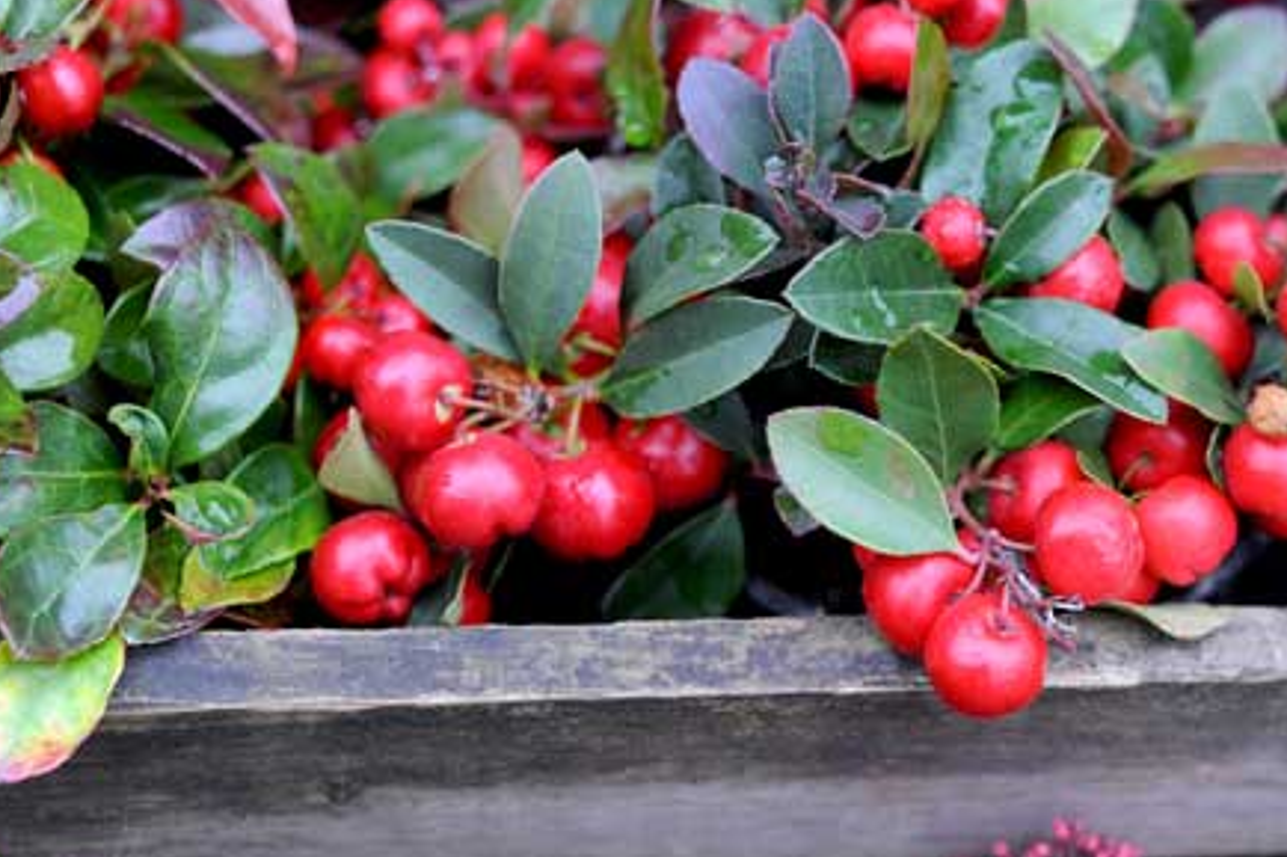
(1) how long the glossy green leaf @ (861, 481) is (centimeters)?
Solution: 2 centimeters.
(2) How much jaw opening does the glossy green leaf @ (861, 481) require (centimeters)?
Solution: I'd estimate 1 centimeter.
